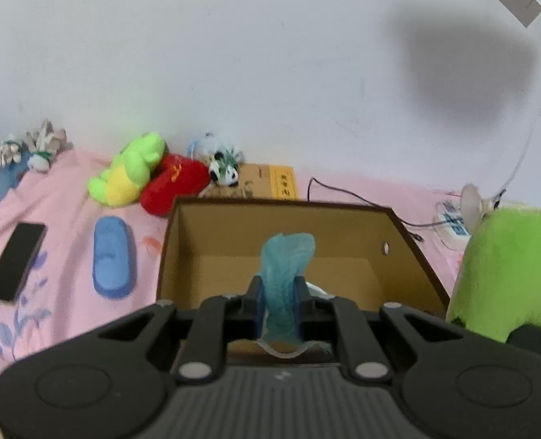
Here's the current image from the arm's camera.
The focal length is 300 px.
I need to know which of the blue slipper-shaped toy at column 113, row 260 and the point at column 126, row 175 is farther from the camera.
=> point at column 126, row 175
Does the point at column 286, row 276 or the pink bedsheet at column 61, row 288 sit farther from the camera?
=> pink bedsheet
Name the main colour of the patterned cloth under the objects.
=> The cloth is mainly pink.
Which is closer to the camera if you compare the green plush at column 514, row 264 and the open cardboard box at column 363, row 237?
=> green plush
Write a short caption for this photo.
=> Gripper over an open box
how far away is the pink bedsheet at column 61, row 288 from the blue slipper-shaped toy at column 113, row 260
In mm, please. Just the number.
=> 94
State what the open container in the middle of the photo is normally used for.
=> Storing or carrying things
